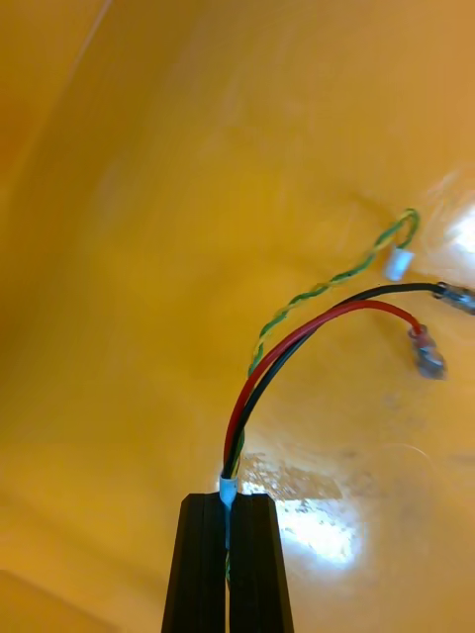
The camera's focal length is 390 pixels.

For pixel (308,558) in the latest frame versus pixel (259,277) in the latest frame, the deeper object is pixel (308,558) in the latest frame.
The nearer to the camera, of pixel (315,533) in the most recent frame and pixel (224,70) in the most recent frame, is pixel (224,70) in the most recent frame.
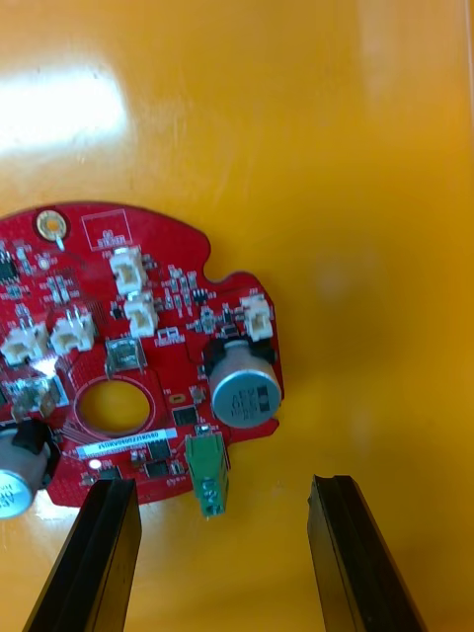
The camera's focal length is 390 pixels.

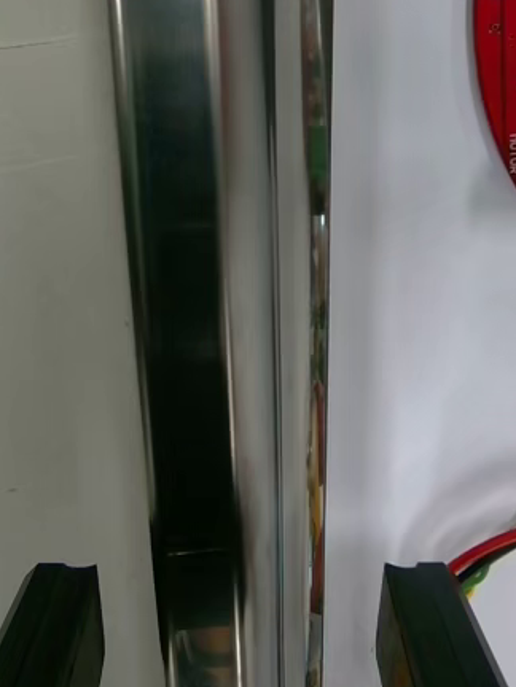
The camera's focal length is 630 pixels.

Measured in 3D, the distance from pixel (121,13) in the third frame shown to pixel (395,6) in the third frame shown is 46 mm.
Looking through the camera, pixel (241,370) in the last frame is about 77 mm away.
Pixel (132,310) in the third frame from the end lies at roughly 118 mm from the camera.
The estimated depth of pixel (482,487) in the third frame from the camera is 118 mm.
